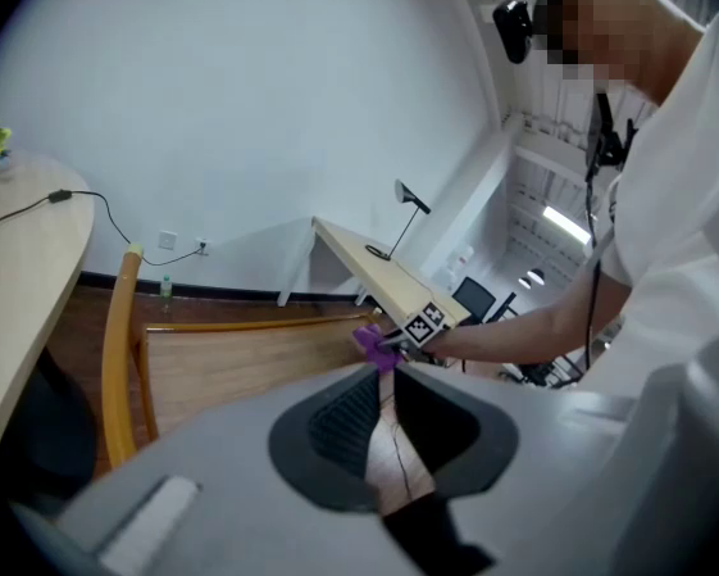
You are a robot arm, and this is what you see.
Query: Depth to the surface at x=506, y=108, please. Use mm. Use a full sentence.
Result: Looking through the camera, the surface at x=506, y=108 is about 1284 mm away.
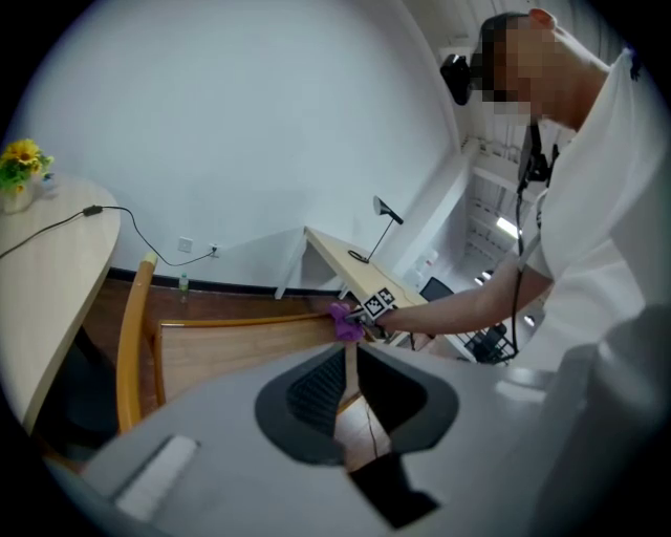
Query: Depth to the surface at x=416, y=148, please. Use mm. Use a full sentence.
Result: Looking through the camera, the surface at x=416, y=148 is about 1273 mm away.
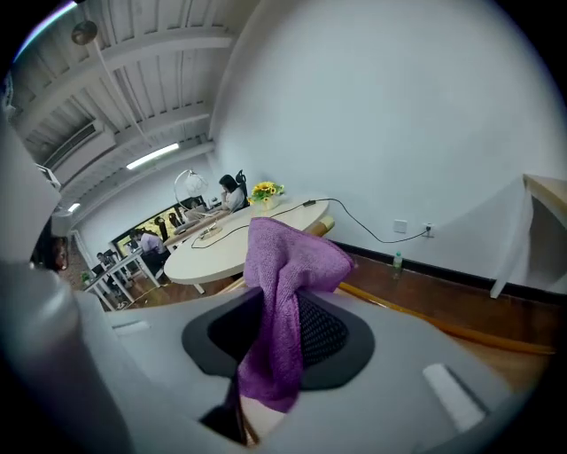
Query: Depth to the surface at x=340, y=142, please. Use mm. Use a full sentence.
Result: Looking through the camera, the surface at x=340, y=142 is about 789 mm away.
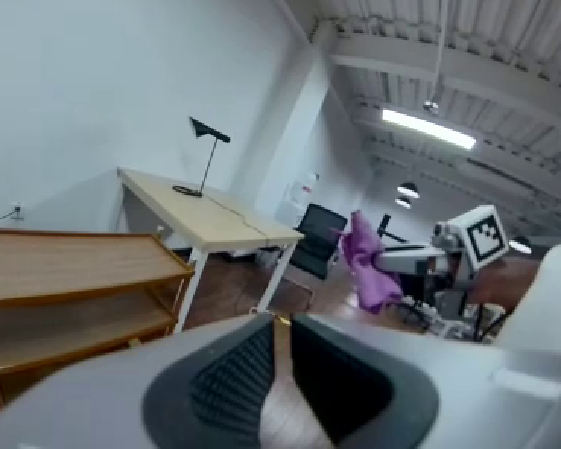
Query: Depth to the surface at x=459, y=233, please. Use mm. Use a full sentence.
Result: Looking through the camera, the surface at x=459, y=233 is about 270 mm away.
